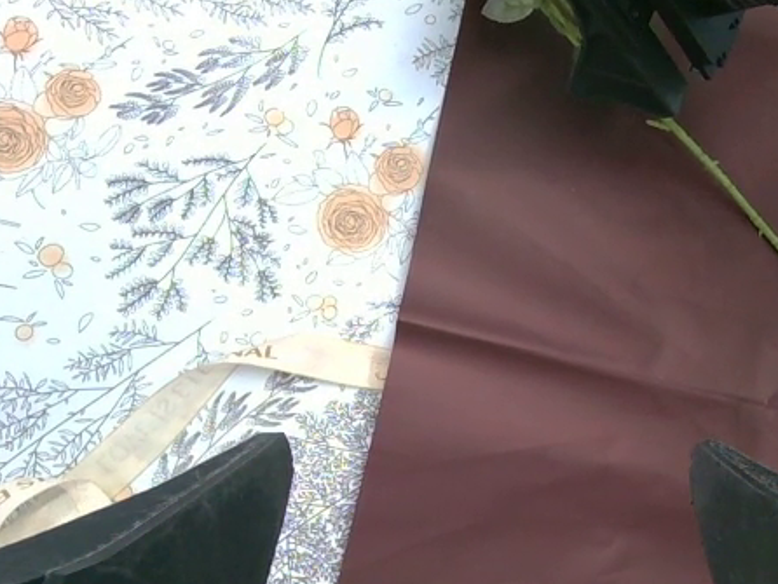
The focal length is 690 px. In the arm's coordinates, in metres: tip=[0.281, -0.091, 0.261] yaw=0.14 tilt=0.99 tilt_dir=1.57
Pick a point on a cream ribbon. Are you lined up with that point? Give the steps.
Cream ribbon: pixel (21, 509)
Where the gripper would land if lowered vertically: (402, 441)
Gap right in the image ≈ -0.190 m
Gap up in the image ≈ -0.035 m
Image right, in the arm's axes = (cos(yaw), sin(yaw)) = (cos(0.14), sin(0.14)) = (0.990, 0.140)
Image up, in the arm's axes = (-sin(yaw), cos(yaw)) = (-0.140, 0.990)
Move = gap right × image right + gap up × image up = -0.190 × (0.990, 0.140) + (-0.035) × (-0.140, 0.990) = (-0.183, -0.061) m
Target = tip + move = (0.281, -0.091) + (-0.183, -0.061) = (0.098, -0.152) m
Distance to move = √((-0.183)² + (-0.061)²) = 0.193 m
Lined up (within 0.02 m)? 0.193 ≥ 0.02, so no
